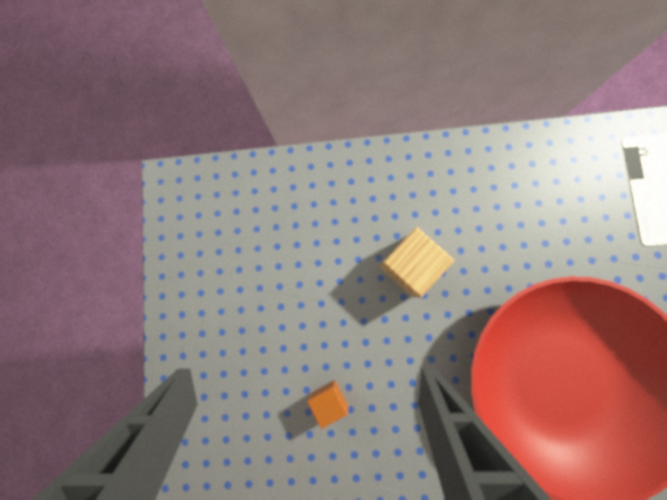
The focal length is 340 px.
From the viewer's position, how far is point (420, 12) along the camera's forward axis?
543 mm

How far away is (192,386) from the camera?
0.364 feet

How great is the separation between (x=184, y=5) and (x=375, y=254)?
127.3 cm

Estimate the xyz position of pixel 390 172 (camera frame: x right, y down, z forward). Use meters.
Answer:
(0.046, -0.063, 0.276)

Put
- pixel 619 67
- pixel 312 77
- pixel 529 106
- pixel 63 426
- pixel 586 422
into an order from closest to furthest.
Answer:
pixel 586 422, pixel 312 77, pixel 619 67, pixel 529 106, pixel 63 426

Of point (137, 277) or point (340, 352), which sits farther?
point (137, 277)

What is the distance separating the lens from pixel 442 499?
0.24 metres

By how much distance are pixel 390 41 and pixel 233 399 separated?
61.9 cm

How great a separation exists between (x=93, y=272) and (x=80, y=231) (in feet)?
0.45

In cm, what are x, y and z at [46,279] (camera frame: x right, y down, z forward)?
(-86.6, 8.8, 101.9)

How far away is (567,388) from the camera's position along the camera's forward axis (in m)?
0.24

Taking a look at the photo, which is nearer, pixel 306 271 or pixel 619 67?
pixel 306 271

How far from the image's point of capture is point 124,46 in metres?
1.10

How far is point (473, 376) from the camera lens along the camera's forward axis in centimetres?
22.5

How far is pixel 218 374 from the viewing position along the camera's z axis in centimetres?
26.5

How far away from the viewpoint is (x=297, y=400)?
0.26 m

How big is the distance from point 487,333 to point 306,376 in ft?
0.45
